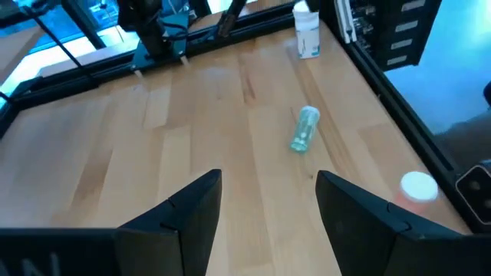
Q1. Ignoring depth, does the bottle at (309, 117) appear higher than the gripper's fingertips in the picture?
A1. Yes.

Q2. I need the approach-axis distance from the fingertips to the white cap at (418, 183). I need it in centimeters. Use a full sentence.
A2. Only counting the approach direction, the white cap at (418, 183) is forward of the fingertip plane by 8.7 cm.

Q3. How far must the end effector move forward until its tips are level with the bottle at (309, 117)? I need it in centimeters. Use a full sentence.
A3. To be level with the bottle at (309, 117), the gripper must still advance 22.5 cm.

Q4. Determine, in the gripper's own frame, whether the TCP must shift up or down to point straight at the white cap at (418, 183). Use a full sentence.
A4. In the gripper's frame, pointing straight at the white cap at (418, 183) requires the gripper to move down.

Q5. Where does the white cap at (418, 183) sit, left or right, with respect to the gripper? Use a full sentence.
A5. Measured against the claw, the white cap at (418, 183) lies right.

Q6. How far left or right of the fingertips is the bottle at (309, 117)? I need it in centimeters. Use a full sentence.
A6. Lining my fingers up with the bottle at (309, 117) takes a sideways move of 7.1 cm right.

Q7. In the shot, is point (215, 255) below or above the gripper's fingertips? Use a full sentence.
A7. Point (215, 255) appears below the gripper's fingertips in the shot.

